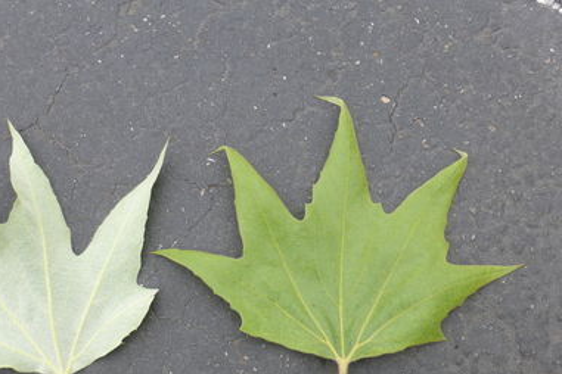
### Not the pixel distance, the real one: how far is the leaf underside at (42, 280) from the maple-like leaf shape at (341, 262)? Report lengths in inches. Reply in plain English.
Going straight from the leaf underside at (42, 280) to the maple-like leaf shape at (341, 262) covers 6.1 inches.

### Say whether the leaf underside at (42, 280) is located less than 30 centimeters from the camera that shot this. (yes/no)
no

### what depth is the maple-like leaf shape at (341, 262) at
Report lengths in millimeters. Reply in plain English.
The maple-like leaf shape at (341, 262) sits 577 millimeters from the camera.

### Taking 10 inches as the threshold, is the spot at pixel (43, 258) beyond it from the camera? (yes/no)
yes

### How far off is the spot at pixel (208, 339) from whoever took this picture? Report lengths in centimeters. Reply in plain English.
The depth of the spot at pixel (208, 339) is 59.5 centimeters.

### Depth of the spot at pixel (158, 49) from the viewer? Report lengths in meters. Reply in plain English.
From the viewpoint of this photo, the spot at pixel (158, 49) is 0.625 meters away.

